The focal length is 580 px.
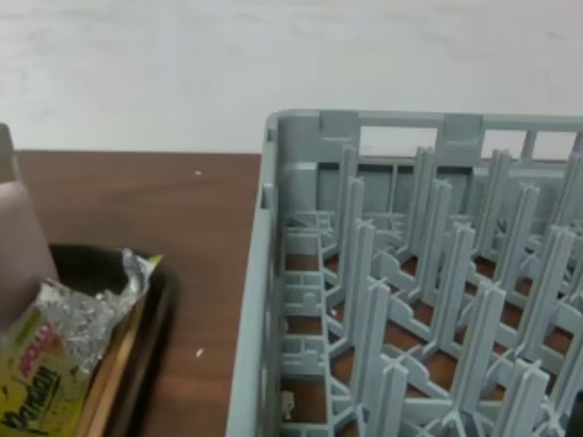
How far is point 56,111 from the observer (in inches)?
23.22

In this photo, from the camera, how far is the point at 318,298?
0.37 meters

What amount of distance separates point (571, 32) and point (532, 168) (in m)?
0.22

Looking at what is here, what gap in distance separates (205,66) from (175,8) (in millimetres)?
61

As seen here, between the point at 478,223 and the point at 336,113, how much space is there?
5.31 inches

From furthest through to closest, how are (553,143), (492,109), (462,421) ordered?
(492,109) > (553,143) > (462,421)

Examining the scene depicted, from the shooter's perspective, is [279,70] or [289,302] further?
[279,70]

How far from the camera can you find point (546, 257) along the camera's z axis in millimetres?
327

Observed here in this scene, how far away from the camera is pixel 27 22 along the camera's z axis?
21.60 inches

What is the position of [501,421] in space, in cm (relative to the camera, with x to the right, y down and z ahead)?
(8.4, 8.1, 23.1)

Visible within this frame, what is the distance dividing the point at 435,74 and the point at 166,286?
0.34 metres

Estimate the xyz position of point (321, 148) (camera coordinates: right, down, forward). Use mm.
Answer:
(23, -54, 453)

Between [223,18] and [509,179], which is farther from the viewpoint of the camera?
[223,18]

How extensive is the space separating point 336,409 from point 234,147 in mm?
370

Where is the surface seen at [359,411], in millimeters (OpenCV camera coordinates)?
(34, 97, 291)

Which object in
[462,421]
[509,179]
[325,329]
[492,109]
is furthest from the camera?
[492,109]

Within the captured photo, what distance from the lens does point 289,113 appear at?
0.43 metres

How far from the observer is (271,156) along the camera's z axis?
1.198 ft

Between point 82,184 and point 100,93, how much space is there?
0.336ft

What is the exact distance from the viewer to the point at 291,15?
1.803ft

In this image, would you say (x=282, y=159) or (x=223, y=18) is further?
(x=223, y=18)

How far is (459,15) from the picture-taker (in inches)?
21.72

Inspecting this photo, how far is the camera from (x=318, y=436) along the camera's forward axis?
0.900 feet
